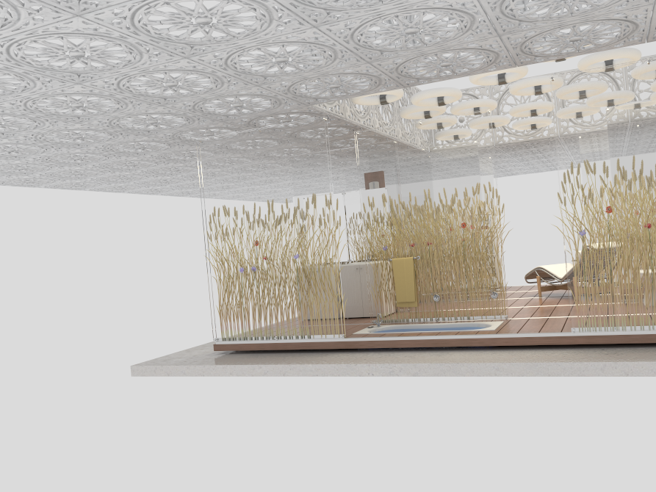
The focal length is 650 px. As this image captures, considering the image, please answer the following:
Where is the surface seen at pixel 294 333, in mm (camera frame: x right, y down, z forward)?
(-408, 1052, 7853)

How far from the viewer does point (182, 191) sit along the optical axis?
16170 millimetres

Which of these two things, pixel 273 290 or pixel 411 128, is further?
pixel 411 128

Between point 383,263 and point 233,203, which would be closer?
point 233,203

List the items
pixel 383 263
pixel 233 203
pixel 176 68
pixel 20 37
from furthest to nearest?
1. pixel 383 263
2. pixel 233 203
3. pixel 176 68
4. pixel 20 37

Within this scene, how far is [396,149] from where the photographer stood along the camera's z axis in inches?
337

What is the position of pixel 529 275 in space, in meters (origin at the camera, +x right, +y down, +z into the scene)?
(3.31, 0.49, 10.74)

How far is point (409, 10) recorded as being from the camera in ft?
16.1

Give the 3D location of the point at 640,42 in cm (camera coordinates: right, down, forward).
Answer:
(302, -197, 634)

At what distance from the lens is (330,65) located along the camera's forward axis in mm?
6191

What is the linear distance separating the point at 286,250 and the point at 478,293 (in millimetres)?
2478

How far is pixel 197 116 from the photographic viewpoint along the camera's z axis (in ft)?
25.8

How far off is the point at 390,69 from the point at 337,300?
8.83 feet

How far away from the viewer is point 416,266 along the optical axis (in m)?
8.51

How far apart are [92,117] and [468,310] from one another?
5095 millimetres

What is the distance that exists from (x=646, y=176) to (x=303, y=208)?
3.66 metres

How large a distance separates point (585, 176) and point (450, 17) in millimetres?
2244

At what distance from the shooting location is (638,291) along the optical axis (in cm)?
636

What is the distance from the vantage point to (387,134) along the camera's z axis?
8.61 meters

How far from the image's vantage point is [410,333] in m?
7.61

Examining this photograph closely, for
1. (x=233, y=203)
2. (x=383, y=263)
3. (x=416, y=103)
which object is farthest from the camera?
(x=416, y=103)

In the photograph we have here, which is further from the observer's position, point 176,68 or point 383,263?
point 383,263

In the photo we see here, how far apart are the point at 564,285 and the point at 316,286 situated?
4.81 metres
